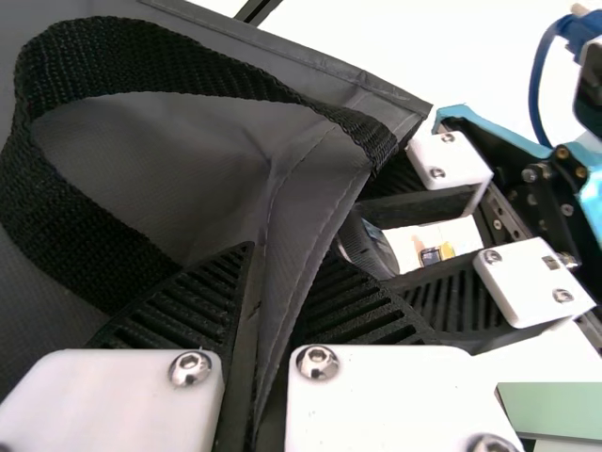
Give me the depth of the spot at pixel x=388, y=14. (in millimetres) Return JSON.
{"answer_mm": 521}
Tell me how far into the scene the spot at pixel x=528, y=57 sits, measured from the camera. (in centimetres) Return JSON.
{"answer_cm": 65.2}
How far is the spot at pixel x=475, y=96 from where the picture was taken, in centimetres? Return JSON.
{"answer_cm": 73.2}
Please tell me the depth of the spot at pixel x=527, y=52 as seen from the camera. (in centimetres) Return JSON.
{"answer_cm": 65.7}
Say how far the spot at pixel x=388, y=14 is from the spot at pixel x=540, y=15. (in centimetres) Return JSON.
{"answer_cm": 31.9}
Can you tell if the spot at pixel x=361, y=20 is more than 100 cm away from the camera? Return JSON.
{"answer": false}
